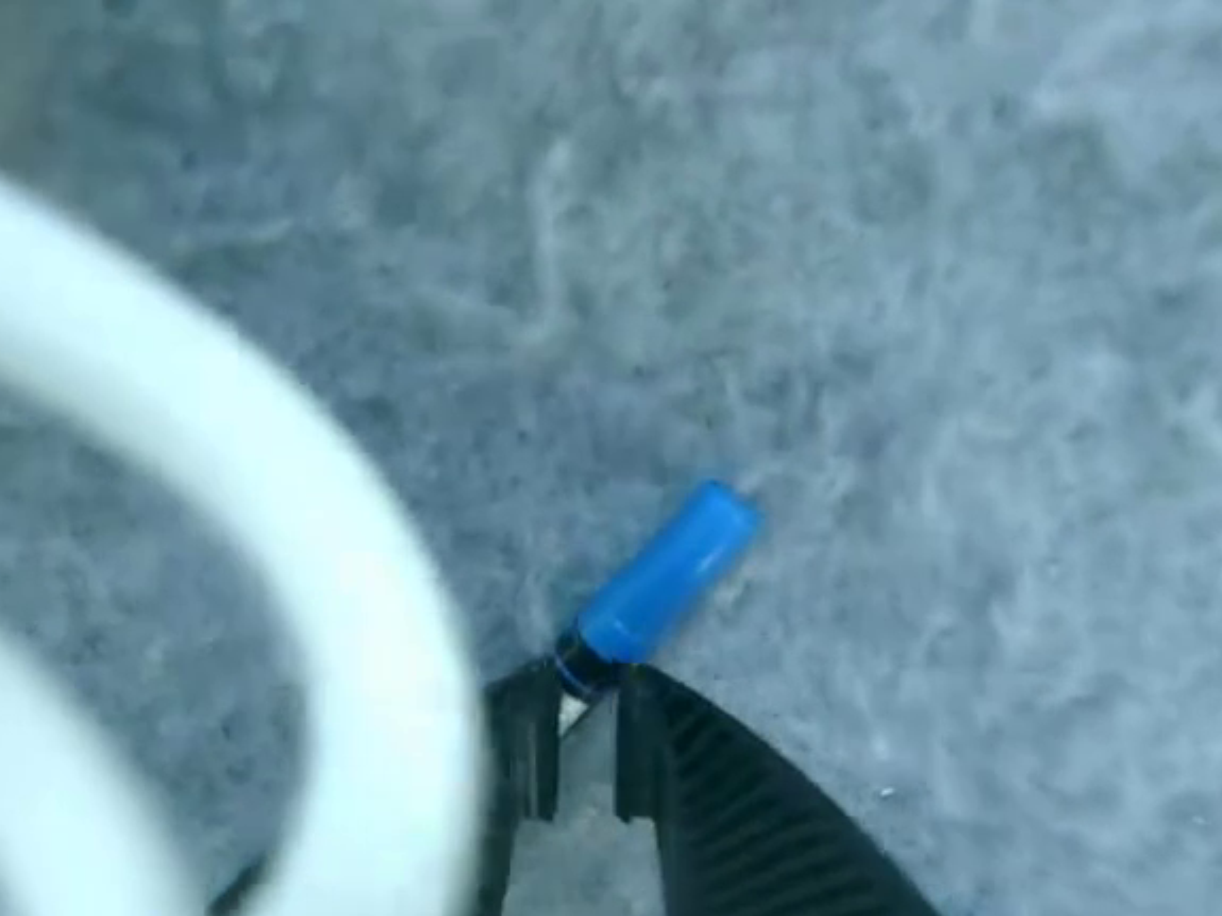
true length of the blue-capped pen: 3.5 cm
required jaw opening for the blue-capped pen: 1.0 cm
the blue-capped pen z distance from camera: 11.9 cm
